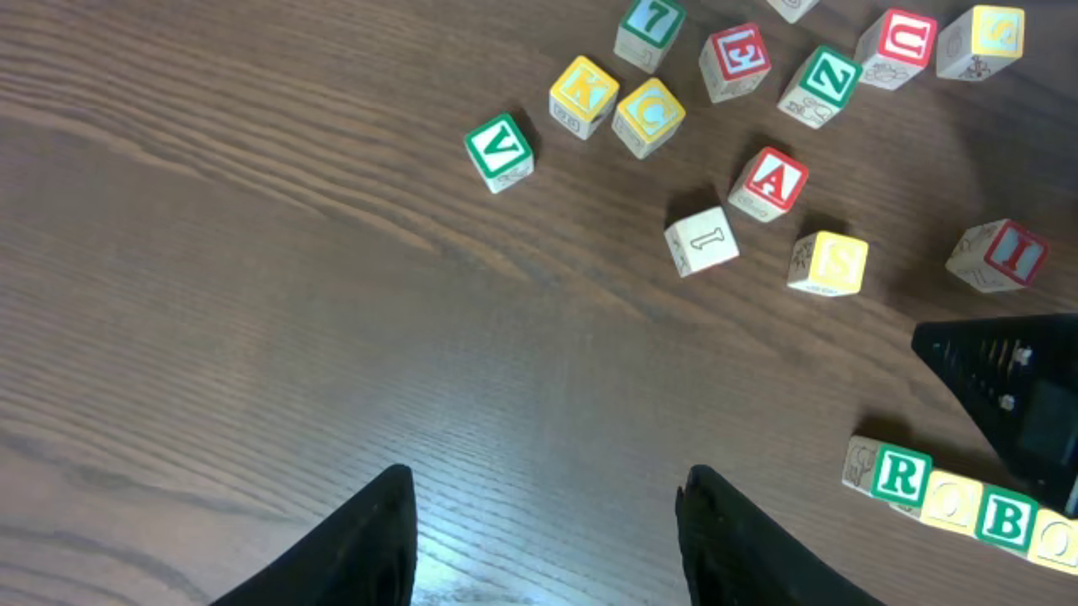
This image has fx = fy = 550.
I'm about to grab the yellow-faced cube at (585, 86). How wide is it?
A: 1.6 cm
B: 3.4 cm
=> B
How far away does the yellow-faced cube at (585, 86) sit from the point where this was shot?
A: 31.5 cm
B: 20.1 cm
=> A
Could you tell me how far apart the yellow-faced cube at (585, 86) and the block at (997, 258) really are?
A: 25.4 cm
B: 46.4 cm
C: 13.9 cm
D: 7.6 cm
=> A
